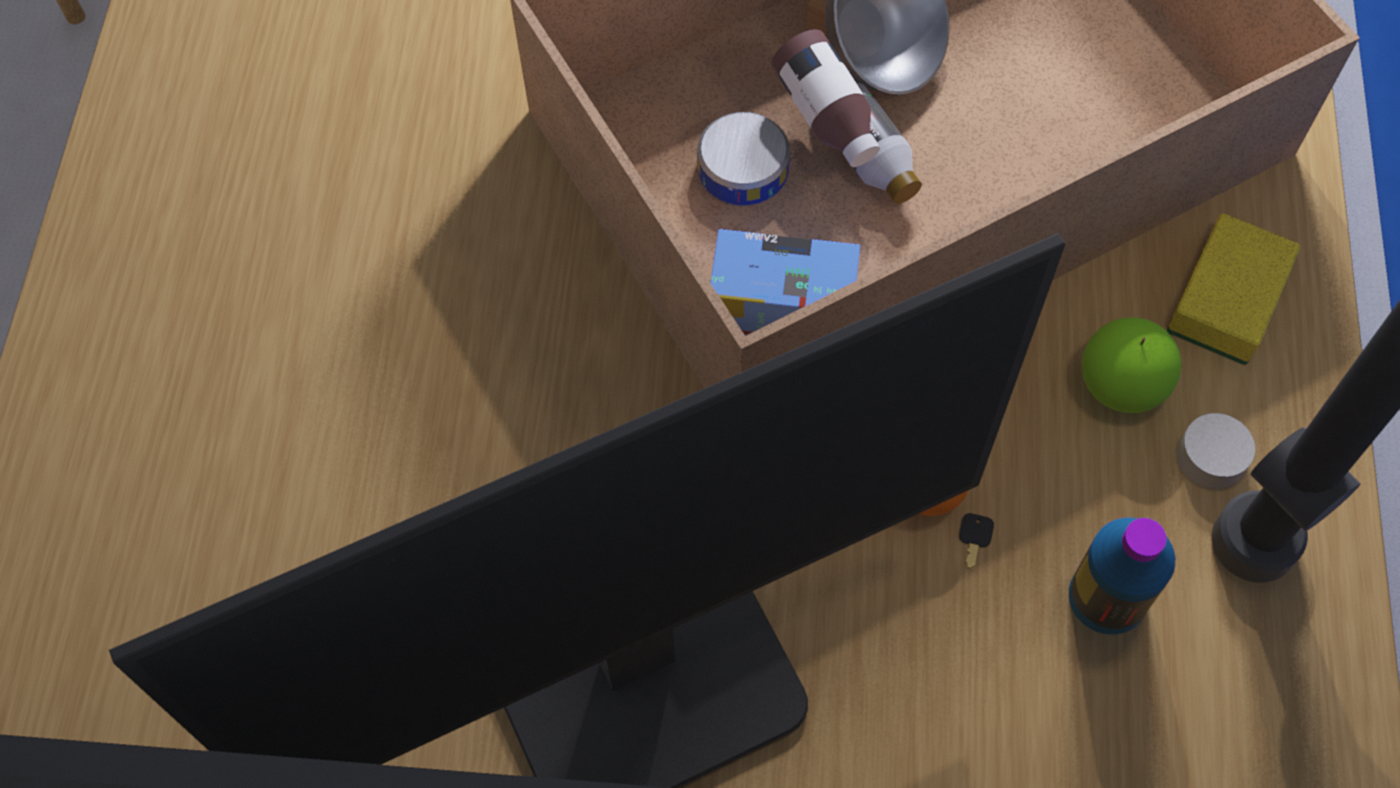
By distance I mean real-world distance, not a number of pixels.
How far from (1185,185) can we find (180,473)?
2.980ft

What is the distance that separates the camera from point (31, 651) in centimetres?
132.7

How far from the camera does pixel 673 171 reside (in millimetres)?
1526

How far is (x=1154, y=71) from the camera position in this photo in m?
1.573

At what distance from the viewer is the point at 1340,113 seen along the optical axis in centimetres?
230.5

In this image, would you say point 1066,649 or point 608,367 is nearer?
point 1066,649

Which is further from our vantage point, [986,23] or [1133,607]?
[986,23]

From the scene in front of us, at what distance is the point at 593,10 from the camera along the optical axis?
147.6 cm

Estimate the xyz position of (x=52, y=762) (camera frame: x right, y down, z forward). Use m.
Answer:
(-0.321, 0.183, 0.814)

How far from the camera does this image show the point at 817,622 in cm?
133.2

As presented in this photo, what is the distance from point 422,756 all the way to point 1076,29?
91.9 cm

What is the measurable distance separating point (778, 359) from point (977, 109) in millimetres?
728

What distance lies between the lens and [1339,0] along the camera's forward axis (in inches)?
94.27

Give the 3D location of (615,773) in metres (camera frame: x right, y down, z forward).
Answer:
(-0.065, 0.293, 1.268)

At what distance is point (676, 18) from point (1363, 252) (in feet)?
3.721

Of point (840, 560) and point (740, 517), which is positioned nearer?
point (740, 517)

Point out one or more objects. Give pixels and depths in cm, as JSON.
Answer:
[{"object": "bottle", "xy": [1121, 575], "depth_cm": 123.8}, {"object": "box", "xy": [777, 274], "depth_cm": 139.1}]

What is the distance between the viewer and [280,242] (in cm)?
149.9
